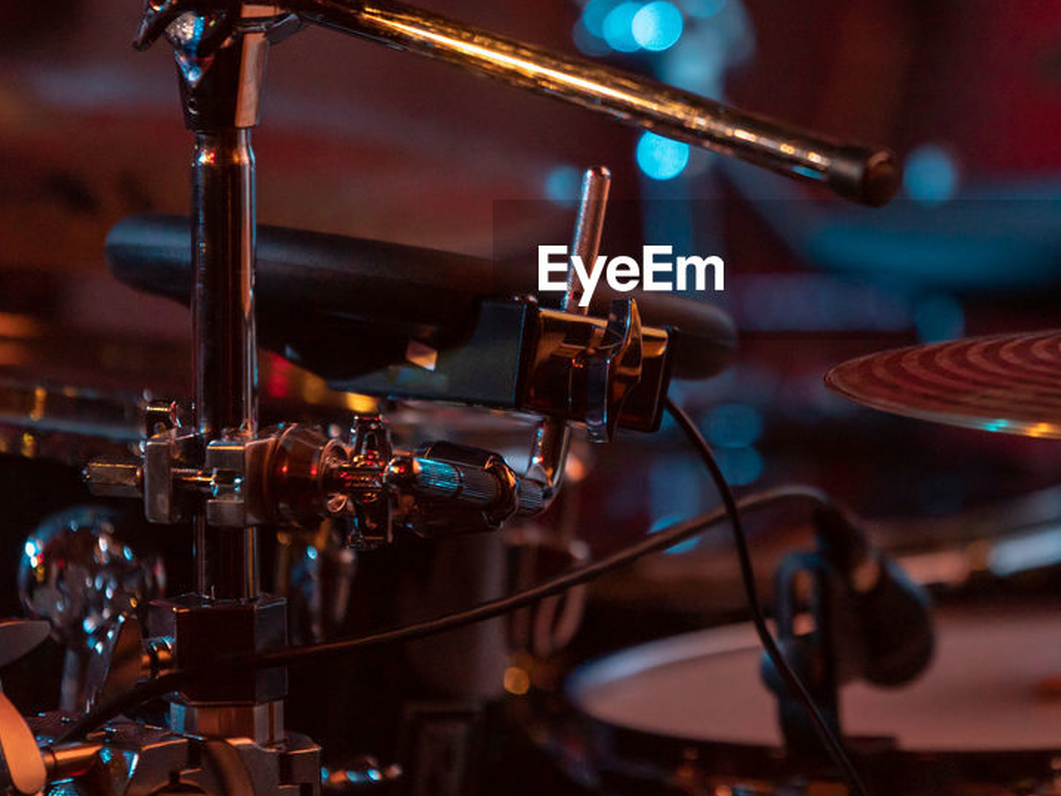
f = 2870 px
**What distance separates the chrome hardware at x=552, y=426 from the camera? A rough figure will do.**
~85 centimetres.

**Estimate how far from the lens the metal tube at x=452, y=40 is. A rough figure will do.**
~78 centimetres.

